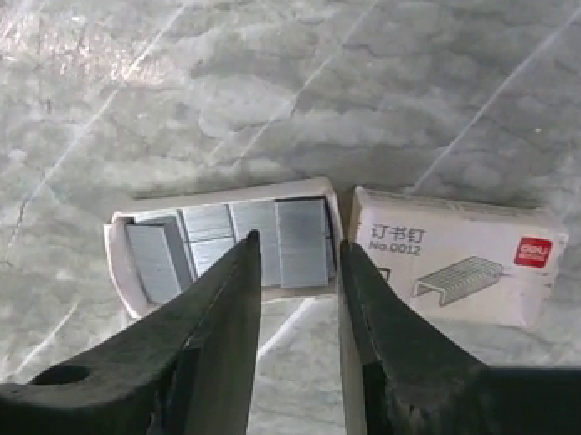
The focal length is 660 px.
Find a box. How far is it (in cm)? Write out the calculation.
Location: (459, 258)
Opposite edges: (447, 320), (462, 202)
Span in pixels = √((462 − 447)² + (320 − 202)²) = 119 px
True span ≈ 3.1 cm
Distance from the camera = focal length × true span / span in pixels = 660 × 3.1 / 119 = 17.2 cm
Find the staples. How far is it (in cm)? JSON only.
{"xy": [200, 238], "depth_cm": 17.8}
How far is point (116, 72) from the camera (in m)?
0.166
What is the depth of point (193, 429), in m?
0.082
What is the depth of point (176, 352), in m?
0.084
